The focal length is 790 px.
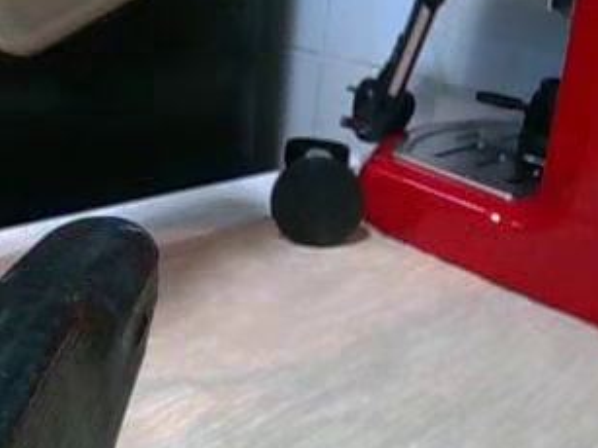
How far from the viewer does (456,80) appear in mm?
637

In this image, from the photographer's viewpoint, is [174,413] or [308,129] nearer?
[174,413]

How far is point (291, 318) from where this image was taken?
1.126 feet

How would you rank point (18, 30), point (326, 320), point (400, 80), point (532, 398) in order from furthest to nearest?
point (400, 80) > point (326, 320) > point (532, 398) > point (18, 30)

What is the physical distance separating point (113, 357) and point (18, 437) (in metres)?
0.023

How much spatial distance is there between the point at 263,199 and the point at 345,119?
0.270ft

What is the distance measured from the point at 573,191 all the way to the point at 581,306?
0.054 m

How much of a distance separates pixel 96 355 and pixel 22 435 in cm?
1.7

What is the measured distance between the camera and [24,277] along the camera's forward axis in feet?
0.264

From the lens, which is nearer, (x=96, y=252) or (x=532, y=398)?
(x=96, y=252)

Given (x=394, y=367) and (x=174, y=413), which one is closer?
(x=174, y=413)

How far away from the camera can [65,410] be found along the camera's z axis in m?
0.072

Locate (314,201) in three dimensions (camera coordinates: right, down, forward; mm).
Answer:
(8, -12, 403)

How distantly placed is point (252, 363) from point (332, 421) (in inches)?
1.82

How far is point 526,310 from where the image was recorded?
368 mm

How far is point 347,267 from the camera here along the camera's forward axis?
15.65 inches

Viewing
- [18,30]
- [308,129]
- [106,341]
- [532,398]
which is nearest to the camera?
[106,341]

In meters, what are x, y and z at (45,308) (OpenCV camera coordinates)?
(-0.023, 0.008, 0.075)

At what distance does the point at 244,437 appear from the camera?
0.263m

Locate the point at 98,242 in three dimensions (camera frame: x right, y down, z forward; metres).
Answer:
(-0.023, 0.002, 0.091)

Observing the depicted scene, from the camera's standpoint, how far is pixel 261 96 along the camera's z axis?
737 millimetres

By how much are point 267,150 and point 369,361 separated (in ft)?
1.543

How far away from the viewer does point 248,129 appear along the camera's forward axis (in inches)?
28.91
